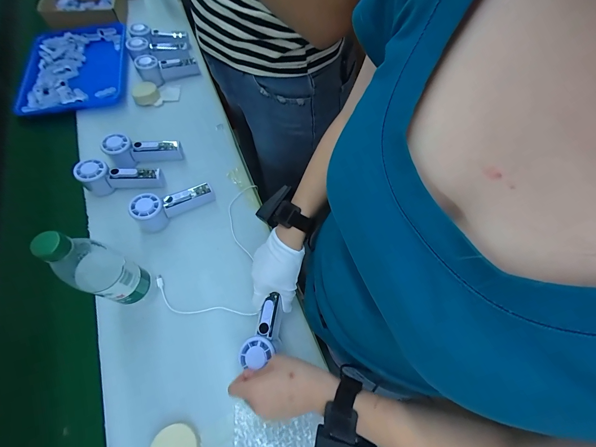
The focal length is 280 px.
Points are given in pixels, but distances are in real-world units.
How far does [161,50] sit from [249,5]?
1.681 feet

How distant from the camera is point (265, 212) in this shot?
44.4 cm

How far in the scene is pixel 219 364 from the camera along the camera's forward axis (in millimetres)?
451

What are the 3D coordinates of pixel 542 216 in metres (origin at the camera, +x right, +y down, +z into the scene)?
(0.108, -0.003, 0.122)

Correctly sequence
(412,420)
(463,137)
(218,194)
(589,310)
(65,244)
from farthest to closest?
1. (218,194)
2. (65,244)
3. (412,420)
4. (463,137)
5. (589,310)

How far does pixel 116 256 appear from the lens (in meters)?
0.401

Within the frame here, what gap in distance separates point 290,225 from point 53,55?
0.918 metres

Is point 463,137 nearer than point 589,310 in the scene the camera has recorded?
No

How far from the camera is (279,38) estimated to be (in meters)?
0.407

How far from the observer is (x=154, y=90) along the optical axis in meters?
0.721

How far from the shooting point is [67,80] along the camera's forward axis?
0.746 meters

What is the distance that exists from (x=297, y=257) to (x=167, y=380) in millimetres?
285

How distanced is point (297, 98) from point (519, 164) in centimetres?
41.0

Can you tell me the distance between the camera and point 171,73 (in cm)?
74.5

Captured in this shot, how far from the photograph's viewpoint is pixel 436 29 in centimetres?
15.4

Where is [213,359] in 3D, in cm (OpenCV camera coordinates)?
(-14.0, 22.4, 45.3)

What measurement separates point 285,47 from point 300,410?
0.495 metres

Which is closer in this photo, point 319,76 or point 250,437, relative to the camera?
point 250,437

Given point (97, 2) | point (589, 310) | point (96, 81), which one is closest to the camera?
point (589, 310)

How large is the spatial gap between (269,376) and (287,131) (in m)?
0.411

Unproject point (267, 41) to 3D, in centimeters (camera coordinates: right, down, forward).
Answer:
(-4.6, -27.3, 41.4)

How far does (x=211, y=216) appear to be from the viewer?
0.583 m

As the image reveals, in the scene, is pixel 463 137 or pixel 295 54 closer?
pixel 463 137
